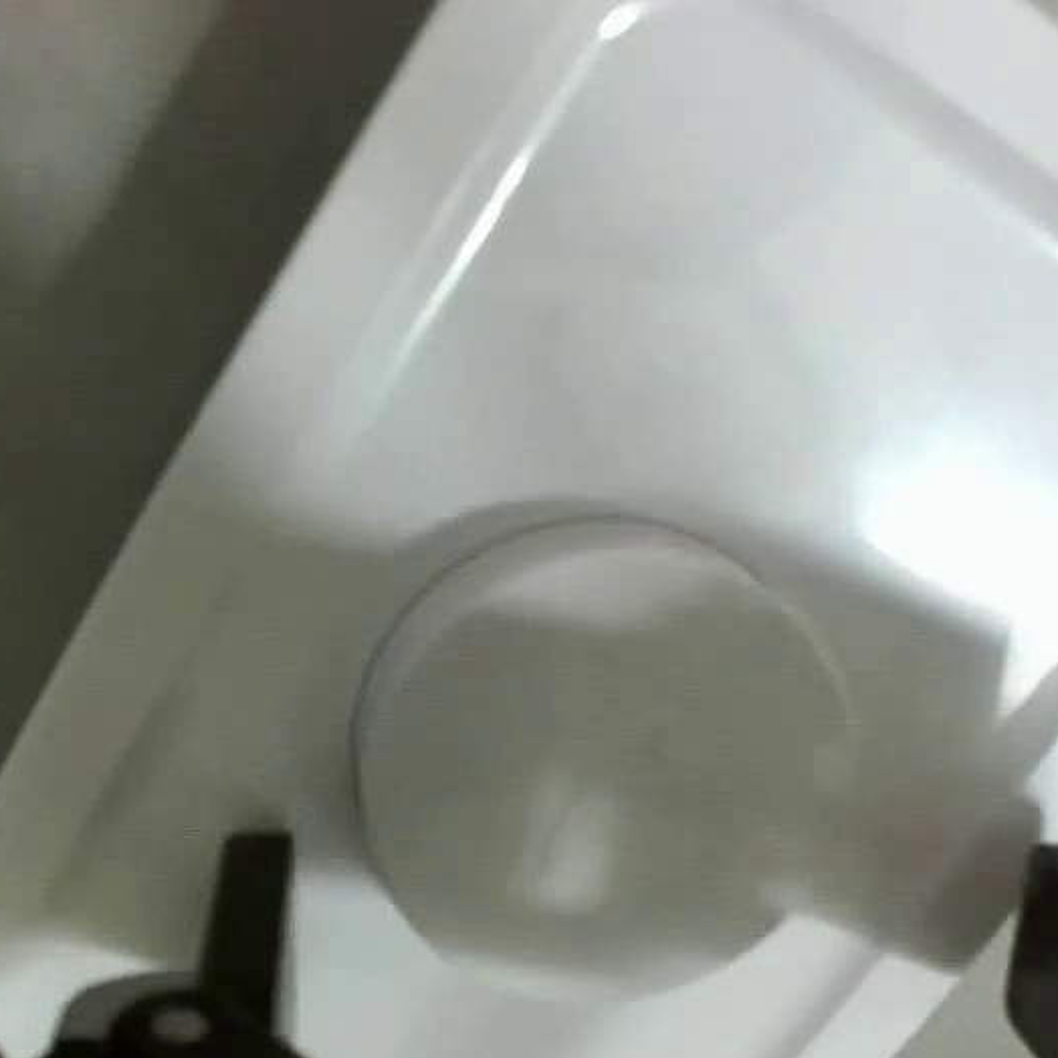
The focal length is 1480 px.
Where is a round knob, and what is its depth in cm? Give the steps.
Location: (596, 768)
Edges: (358, 697), (847, 806)
Span in pixels = sqrt((847 - 358)^2 + (806 - 697)^2) = 501 px
Physical span ≈ 5.3 cm
Distance from the camera = focal length * physical span / span in pixels = 1480 * 5.3 / 501 = 15.7 cm
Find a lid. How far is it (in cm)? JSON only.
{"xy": [798, 384], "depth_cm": 15.0}
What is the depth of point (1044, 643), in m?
0.17
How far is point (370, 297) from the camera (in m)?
0.14
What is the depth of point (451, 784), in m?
0.15
